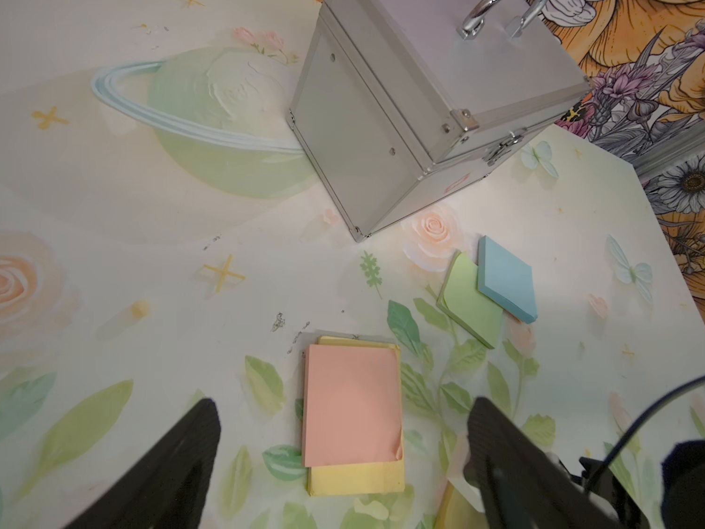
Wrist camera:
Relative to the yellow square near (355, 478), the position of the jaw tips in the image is higher.
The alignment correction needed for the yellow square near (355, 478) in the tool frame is 1 cm right and 16 cm down.
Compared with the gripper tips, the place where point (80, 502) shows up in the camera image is lower.
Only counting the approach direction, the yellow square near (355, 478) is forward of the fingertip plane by 7 cm.
